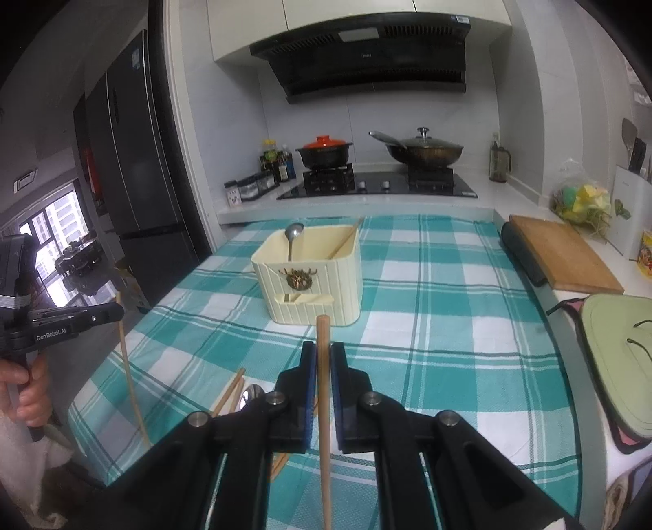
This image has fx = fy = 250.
the camera and point (286, 197) less than 60 centimeters apart? Yes or no?
no
Which of the two, point (117, 230) or point (363, 75), is further from the camera? Answer in a sentence.
Between point (363, 75) and point (117, 230), the one that lies farther from the camera is point (117, 230).
Tell me if point (278, 327) is nearer to the camera than 30 centimeters. Yes or no?
no
Taking depth into account, what's the distance between point (117, 230) and point (322, 117)? Answer in a sentence.
The real-world distance between point (117, 230) and point (322, 117) is approximately 145.2 centimeters.
closest to cam between point (322, 117) and point (448, 365)? Answer in a sentence.
Looking at point (322, 117) and point (448, 365), the camera sits closer to point (448, 365).
What depth would a depth sensor at the camera report for point (197, 184)? Answer in a sentence.
From where the picture was taken, point (197, 184) is about 82.0 centimeters away.
